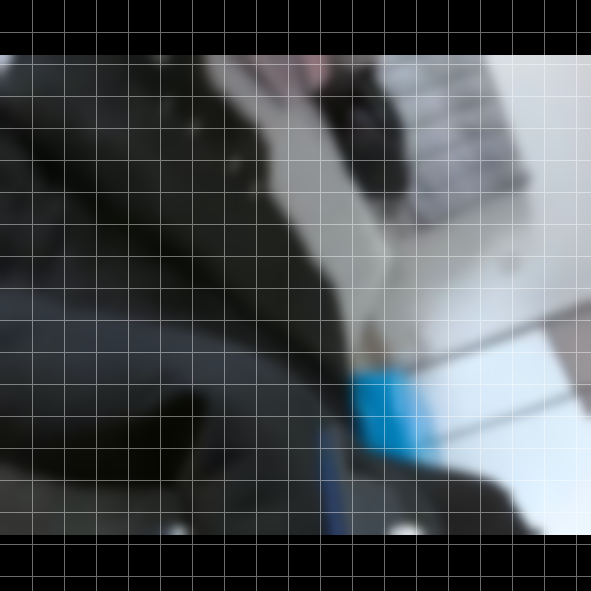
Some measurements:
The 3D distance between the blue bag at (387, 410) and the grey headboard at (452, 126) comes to 1.60 m.
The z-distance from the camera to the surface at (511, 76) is 2.11 m.
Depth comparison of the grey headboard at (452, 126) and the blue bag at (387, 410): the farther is the grey headboard.
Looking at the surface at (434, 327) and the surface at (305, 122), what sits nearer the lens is the surface at (305, 122).
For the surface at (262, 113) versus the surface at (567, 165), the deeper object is the surface at (567, 165).
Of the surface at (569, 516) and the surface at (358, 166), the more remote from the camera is the surface at (358, 166).
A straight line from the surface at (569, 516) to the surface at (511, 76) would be 1.93 m long.
